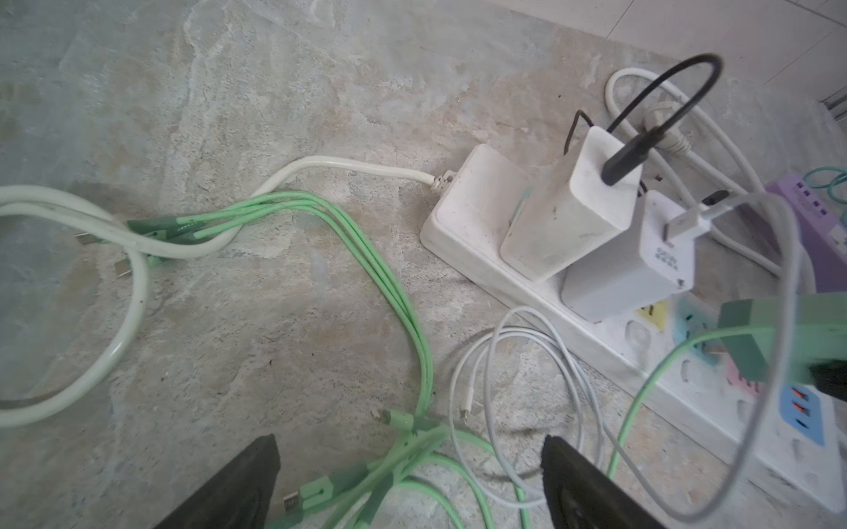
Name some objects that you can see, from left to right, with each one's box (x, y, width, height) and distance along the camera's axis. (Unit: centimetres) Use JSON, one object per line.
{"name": "green charging cable", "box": [127, 191, 367, 338], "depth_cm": 15.0}
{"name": "white power strip", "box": [421, 145, 424, 367], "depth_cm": 17.9}
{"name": "white charger", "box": [500, 126, 142, 156], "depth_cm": 13.8}
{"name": "white power plug", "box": [561, 190, 133, 132], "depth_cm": 13.4}
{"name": "green charging cable", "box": [607, 326, 157, 153], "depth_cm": 18.0}
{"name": "white power plug", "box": [643, 100, 48, 56], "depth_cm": 30.1}

